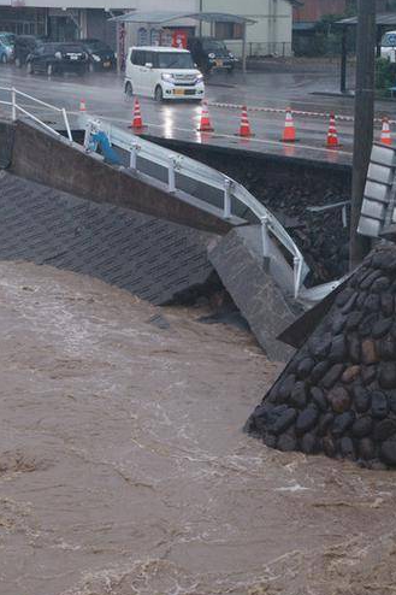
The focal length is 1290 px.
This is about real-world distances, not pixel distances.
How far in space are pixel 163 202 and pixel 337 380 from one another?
8.26 metres

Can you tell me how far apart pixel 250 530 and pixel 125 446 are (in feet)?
8.18

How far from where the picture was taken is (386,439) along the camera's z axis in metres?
12.3

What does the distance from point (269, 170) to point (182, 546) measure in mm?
11872

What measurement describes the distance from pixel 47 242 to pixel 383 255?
1056 centimetres

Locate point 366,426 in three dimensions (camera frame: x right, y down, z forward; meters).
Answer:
(1.61, 1.24, 12.37)

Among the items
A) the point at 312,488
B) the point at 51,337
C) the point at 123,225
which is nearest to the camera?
the point at 312,488

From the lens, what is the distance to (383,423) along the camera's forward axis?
12.3 metres

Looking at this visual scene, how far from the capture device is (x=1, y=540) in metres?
10.8

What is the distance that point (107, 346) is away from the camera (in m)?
17.1

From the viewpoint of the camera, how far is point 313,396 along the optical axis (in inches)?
505

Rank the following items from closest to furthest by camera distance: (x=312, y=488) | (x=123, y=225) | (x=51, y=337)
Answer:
(x=312, y=488)
(x=51, y=337)
(x=123, y=225)

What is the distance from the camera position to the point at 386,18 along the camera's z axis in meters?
38.4

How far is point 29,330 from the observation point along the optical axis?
17.9m

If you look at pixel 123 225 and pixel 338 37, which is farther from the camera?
pixel 338 37

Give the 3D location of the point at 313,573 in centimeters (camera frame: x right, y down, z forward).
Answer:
(92, 219, 1022)

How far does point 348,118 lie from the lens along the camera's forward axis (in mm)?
29579

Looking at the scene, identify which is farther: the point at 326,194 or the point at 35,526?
the point at 326,194

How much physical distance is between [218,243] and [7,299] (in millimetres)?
3487

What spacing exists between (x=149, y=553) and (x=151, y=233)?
10.3 meters

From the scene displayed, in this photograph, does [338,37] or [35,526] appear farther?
[338,37]

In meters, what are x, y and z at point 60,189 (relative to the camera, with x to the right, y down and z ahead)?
(-2.50, -1.96, 23.54)

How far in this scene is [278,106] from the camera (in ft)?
107
